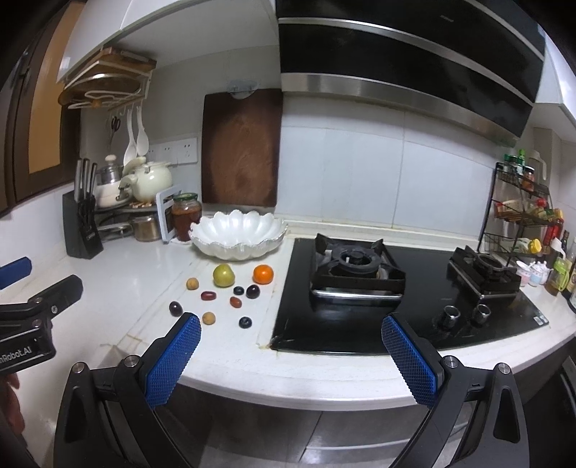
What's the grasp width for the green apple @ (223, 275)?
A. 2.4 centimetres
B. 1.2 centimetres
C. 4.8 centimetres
C

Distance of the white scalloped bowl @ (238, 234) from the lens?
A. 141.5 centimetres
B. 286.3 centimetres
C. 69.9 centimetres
C

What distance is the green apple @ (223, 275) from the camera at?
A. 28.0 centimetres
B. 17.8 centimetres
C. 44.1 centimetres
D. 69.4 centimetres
C

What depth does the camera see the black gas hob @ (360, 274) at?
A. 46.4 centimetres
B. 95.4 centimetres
A

